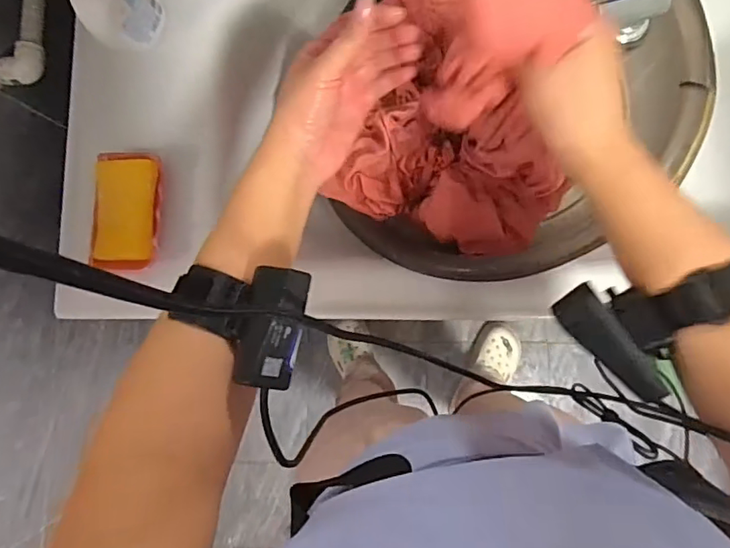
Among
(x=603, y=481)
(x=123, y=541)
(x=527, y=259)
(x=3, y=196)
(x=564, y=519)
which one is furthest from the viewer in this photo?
(x=3, y=196)

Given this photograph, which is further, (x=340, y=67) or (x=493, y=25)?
(x=340, y=67)

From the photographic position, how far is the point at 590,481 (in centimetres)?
33.4

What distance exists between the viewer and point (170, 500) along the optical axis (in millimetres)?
277

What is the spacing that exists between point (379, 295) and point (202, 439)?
0.398m

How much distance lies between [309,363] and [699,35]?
1.134 meters

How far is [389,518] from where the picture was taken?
0.960ft

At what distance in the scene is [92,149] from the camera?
1.849 feet

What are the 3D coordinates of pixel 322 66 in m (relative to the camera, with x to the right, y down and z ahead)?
(-0.029, -0.140, 0.338)

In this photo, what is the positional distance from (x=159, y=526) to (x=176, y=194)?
14.45 inches

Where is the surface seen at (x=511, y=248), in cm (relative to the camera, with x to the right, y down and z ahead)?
(14.3, -2.7, 52.1)

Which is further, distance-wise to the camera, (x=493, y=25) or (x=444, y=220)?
(x=444, y=220)

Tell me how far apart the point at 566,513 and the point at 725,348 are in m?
0.123

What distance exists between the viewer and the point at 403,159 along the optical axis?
0.568 metres

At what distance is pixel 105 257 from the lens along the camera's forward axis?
53.1 centimetres

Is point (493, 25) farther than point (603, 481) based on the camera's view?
No

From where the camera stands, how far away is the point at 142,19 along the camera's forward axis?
52.6cm

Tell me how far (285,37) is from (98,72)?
21.9cm

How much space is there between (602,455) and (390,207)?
302 millimetres

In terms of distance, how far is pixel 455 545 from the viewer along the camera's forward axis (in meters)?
0.272

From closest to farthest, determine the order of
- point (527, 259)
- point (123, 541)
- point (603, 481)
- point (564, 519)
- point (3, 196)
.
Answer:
1. point (123, 541)
2. point (564, 519)
3. point (603, 481)
4. point (527, 259)
5. point (3, 196)

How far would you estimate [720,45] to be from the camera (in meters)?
0.612

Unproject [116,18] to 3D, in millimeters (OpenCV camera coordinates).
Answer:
(-250, -257, 494)
